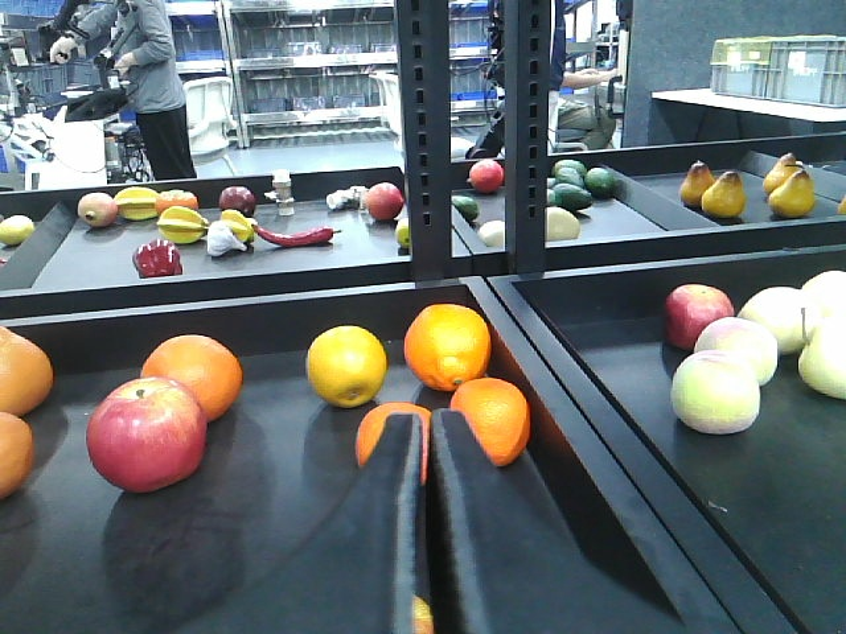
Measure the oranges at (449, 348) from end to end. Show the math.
Real span ≈ 9.3 cm
Edges: (403, 348), (491, 348)
Span in the image = 491 - 403 = 88 px
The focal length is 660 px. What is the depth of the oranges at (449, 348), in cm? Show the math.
Distance from the camera = focal length × real span / span in the image = 660 × 9.3 / 88 = 69.8 cm
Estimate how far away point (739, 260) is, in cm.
85.1
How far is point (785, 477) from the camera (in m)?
0.55
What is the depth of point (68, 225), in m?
1.45
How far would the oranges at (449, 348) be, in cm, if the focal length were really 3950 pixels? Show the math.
Distance from the camera = focal length × real span / span in the image = 3950 × 9.3 / 88 = 417.4 cm
